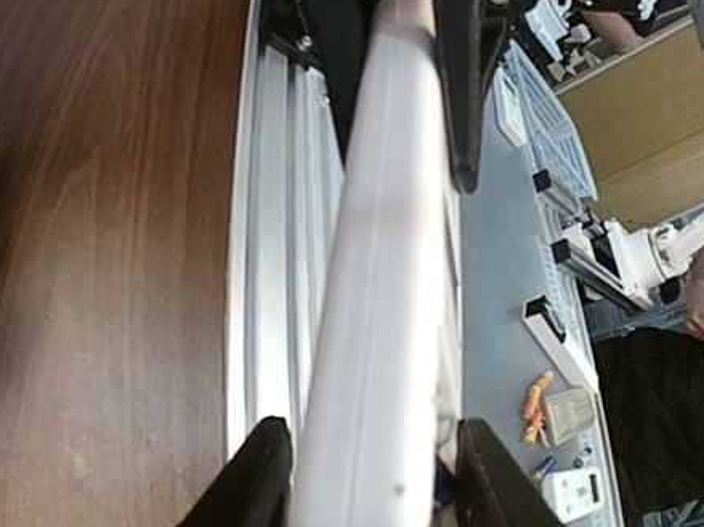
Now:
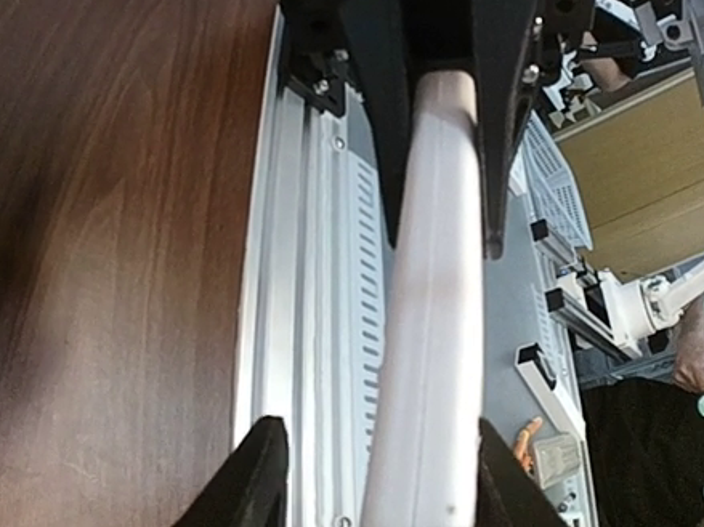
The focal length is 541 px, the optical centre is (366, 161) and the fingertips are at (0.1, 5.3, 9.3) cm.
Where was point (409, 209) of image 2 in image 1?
[359, 133]
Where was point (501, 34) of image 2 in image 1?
out of view
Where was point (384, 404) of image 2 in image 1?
[322, 353]
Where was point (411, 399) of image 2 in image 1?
[353, 347]
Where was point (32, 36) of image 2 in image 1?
out of view
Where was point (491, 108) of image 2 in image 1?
[451, 21]
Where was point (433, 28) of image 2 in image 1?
out of view
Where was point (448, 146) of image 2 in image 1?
[403, 65]
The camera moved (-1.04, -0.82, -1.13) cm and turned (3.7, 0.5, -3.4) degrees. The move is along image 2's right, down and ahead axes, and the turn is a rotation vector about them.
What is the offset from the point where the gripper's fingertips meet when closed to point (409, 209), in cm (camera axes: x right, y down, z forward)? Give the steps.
Match in image 1: (359, 133)
Lens distortion: small
Corrected for the turn = (359, 133) rotated by (-3.7, -0.5, 3.4) degrees = (355, 167)
Shift in x = 355 - 409 = -54 px
Pixels from centre = 355 - 366 = -11 px
Depth = (focal length * move right - pixels from centre * move ahead) / shift = (541 * (-1.04) - (-11) * (-1.13)) / (-54) = (-562.64 - 12.43) / (-54) = -575.07 / (-54) = 10.6 cm
Right of the camera = (x - centre x) * depth / focal length = (409 - 366) * 10.6 / 541 = 0.8 cm
Down from the camera = (y - centre y) * depth / focal length = (209 - 161) * 10.6 / 541 = 0.9 cm
Offset = (right, down, depth) - fingertips = (0.8, 0.9, 10.6) - (0.1, 5.3, 9.3) = (0.7, -4.4, 1.3) cm
Between the fingers? no
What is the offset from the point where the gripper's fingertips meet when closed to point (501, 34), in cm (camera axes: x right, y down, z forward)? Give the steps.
Match in image 1: out of view, so can't triangulate
Estimated depth ≈ 12.6 cm
Right of the camera ≈ 3.3 cm
Down from the camera ≈ -3.1 cm
Offset = (right, down, depth) - fingertips = (3.3, -3.1, 12.6) - (0.1, 5.3, 9.3) = (3.2, -8.4, 3.3) cm
Between the fingers? no
